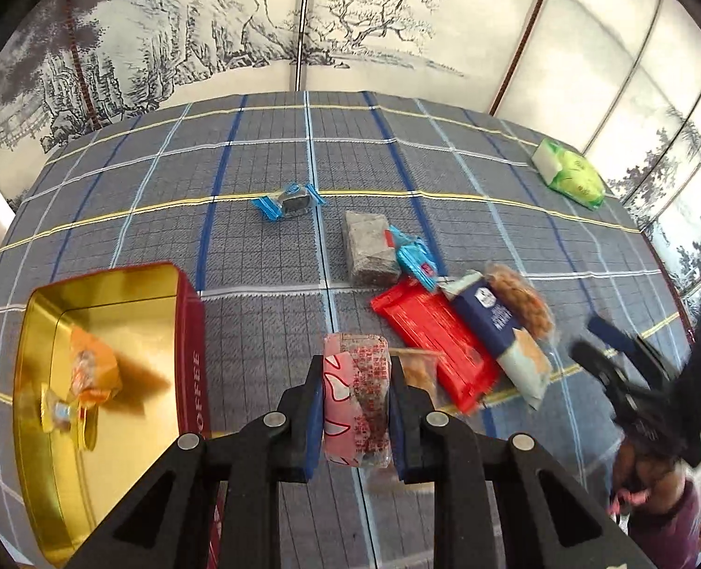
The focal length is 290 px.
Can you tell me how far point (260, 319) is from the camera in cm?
20.4

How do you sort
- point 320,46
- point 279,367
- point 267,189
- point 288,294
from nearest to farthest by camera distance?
point 279,367 < point 288,294 < point 267,189 < point 320,46

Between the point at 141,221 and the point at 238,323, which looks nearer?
the point at 238,323

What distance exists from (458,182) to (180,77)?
1.912ft

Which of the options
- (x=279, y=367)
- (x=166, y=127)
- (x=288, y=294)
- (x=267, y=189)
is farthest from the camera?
(x=166, y=127)

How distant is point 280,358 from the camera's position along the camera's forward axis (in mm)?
193

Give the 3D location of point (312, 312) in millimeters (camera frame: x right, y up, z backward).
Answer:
(-29, -21, -214)

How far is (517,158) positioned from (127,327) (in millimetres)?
582

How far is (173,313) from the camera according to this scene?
195 mm

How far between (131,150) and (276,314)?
361mm

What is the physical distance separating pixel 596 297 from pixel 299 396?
14.97 inches

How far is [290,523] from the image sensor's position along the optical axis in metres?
0.135

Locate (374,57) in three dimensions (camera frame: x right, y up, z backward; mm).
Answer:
(47, 485, -472)

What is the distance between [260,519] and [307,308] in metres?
0.177

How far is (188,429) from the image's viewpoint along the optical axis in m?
0.123

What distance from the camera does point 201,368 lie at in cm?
17.0

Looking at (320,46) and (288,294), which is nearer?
(288,294)

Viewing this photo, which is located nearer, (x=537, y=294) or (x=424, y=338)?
(x=424, y=338)

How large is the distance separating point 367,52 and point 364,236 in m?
0.512

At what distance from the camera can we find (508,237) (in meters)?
0.290

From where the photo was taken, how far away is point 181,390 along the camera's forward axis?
12.8 cm

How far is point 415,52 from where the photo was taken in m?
0.462

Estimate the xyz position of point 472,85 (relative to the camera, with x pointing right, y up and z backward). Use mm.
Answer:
(292, 487, -528)
